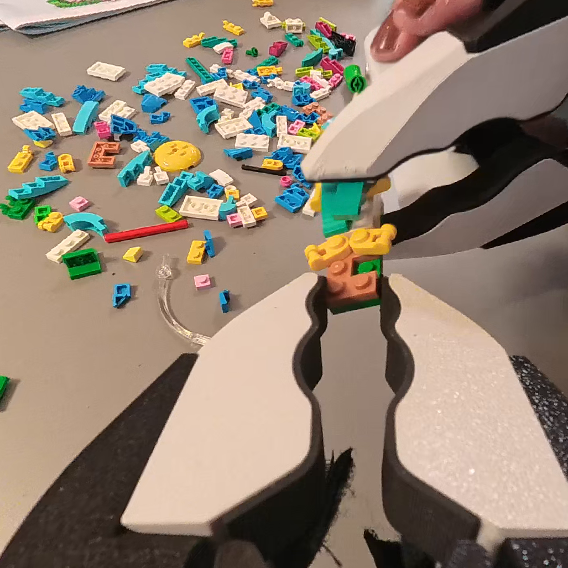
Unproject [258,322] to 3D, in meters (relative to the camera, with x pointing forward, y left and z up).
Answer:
(0.106, 0.005, -0.009)

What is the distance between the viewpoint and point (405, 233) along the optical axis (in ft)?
0.507

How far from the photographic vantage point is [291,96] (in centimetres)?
39.5

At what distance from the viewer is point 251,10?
0.501 m

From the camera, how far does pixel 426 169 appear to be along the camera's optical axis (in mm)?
185

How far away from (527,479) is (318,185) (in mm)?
112

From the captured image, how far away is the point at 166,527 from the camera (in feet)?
0.209

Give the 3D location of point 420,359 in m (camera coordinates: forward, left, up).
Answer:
(0.090, -0.029, -0.016)

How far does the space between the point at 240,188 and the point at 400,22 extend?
0.633 feet

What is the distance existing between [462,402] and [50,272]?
0.252m

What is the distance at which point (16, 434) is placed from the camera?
0.212 m

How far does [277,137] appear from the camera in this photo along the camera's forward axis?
14.00 inches

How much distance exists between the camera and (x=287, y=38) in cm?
45.8

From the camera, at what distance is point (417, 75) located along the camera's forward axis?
0.393 feet

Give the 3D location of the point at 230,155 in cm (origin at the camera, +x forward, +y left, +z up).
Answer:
(33.4, 3.4, 9.0)
